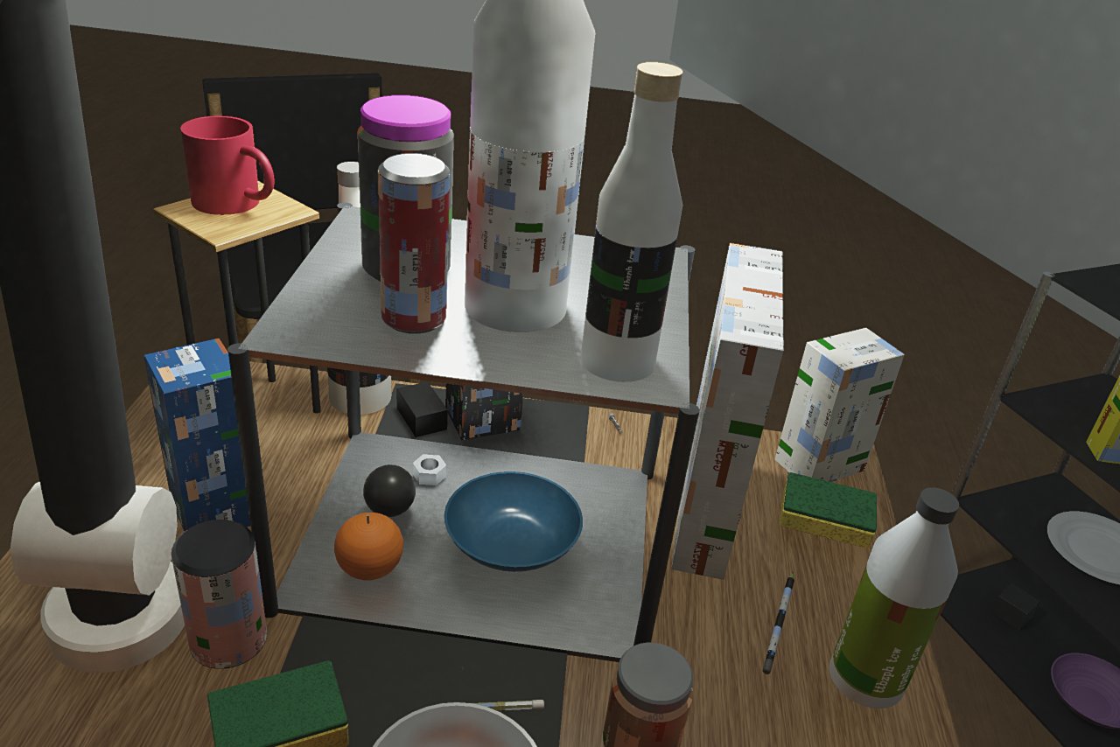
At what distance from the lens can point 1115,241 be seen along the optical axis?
327.3 centimetres

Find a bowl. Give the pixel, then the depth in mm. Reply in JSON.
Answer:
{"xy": [513, 520], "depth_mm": 996}

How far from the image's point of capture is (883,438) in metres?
2.69

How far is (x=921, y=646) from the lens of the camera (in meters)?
0.81

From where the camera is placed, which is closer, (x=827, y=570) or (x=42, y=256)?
(x=42, y=256)

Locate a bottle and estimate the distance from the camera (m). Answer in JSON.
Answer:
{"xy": [897, 604], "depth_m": 0.780}

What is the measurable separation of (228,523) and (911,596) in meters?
0.57

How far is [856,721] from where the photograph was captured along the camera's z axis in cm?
83.5

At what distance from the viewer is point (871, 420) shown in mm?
1082

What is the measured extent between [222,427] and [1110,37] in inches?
132.98

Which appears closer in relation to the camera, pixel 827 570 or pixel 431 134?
pixel 431 134

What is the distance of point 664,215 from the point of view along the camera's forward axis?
0.65m

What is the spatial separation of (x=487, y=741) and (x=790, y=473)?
0.48 meters

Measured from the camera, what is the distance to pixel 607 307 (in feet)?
2.28

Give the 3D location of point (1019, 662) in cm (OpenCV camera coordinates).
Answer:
(99.6, 62.7, 203.7)

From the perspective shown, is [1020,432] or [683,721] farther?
[1020,432]

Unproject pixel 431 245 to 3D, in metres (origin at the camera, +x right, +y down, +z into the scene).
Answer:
(-0.097, -0.097, 0.714)

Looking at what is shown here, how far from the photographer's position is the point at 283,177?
7.805ft

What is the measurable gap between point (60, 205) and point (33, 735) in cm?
43.0
